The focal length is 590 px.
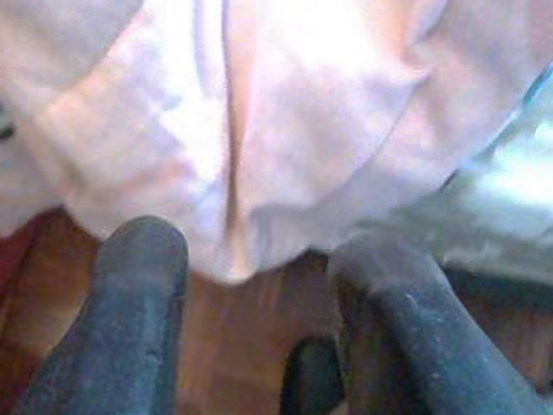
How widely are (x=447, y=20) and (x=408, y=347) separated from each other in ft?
0.62

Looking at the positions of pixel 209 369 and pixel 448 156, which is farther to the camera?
pixel 209 369

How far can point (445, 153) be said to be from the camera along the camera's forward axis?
0.26 metres

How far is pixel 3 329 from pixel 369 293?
650mm

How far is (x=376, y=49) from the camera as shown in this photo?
0.775 ft

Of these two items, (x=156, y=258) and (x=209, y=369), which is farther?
(x=209, y=369)

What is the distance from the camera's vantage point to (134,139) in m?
0.22

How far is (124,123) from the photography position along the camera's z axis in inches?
8.37

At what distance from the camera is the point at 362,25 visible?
0.23m

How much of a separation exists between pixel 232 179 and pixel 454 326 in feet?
0.65

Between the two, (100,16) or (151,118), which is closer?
(100,16)

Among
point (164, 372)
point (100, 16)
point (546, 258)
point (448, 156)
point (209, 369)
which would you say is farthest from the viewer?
point (209, 369)

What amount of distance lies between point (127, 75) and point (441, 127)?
0.434 feet

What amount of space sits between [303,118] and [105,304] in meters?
0.18

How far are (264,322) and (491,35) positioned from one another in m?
0.49

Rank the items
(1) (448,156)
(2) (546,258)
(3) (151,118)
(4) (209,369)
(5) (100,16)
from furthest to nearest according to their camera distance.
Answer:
(4) (209,369)
(2) (546,258)
(1) (448,156)
(3) (151,118)
(5) (100,16)

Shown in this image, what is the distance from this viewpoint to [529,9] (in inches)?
8.38

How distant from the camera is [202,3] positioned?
229 mm

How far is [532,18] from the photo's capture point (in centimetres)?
21.4

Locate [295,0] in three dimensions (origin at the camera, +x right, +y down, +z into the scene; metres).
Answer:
(0.007, -0.080, 0.231)

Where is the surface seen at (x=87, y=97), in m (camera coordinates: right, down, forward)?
(-0.067, -0.039, 0.202)

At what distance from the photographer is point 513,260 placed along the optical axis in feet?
1.04

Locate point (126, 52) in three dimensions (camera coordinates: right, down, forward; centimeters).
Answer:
(-5.1, -5.2, 19.4)
